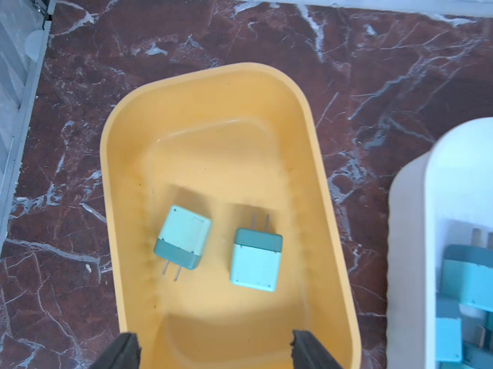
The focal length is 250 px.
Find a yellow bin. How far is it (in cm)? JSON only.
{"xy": [206, 99], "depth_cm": 21.7}
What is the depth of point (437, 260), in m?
0.224
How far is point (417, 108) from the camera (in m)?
0.242
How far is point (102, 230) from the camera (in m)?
0.255
